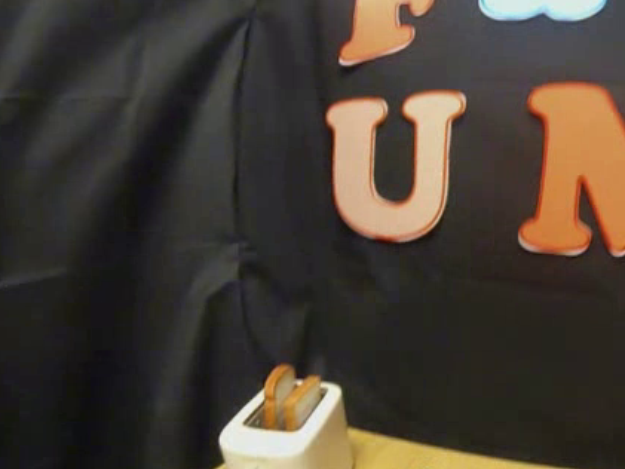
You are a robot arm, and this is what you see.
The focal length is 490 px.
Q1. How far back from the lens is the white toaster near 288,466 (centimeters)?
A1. That's 52.7 centimeters.

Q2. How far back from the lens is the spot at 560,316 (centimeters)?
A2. That's 70.8 centimeters.

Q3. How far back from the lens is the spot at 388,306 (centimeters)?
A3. That's 94.3 centimeters.

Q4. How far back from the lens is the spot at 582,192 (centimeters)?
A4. That's 67.7 centimeters.

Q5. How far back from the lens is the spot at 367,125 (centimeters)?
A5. That's 95.2 centimeters.

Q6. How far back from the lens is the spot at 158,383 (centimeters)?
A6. That's 111.2 centimeters.

